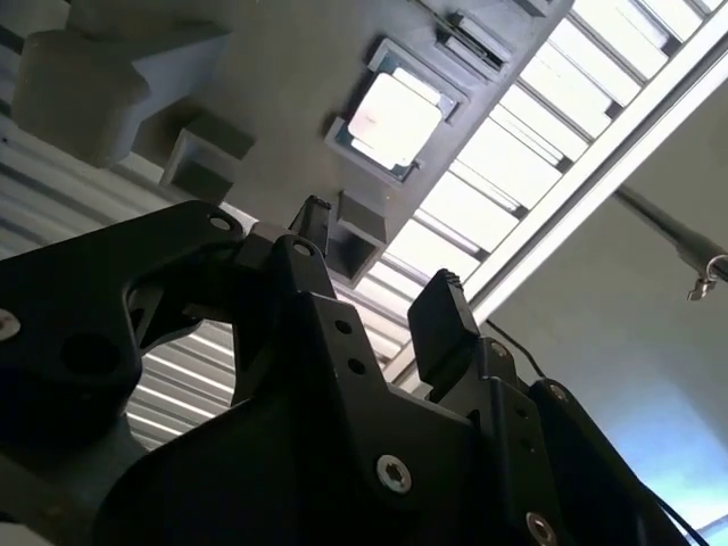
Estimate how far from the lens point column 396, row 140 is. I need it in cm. 25.4
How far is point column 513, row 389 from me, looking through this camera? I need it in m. 0.097
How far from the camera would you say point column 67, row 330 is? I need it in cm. 6.4
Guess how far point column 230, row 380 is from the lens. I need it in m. 0.384
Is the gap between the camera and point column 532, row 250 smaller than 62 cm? Yes
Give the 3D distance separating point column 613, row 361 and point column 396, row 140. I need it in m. 1.541
